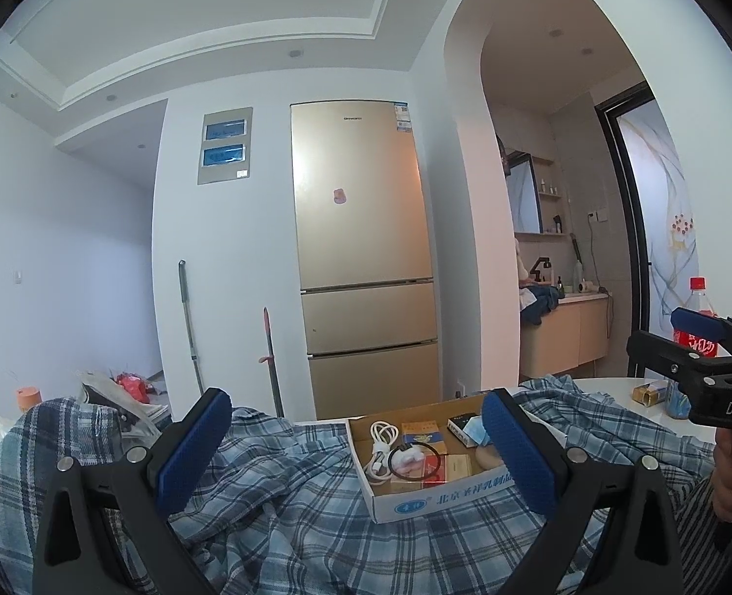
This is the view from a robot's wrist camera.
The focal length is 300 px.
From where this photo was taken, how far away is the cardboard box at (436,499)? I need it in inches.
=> I'd estimate 9.2 in.
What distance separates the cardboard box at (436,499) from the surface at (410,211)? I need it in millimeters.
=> Close to 1078 mm.
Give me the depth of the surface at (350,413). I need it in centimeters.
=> About 113.8 cm from the camera.
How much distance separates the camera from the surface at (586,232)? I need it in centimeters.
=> Depth: 173.8 cm.
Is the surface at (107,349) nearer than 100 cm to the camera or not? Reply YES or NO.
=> NO
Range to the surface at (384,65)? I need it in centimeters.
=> Maybe 161.0 cm.
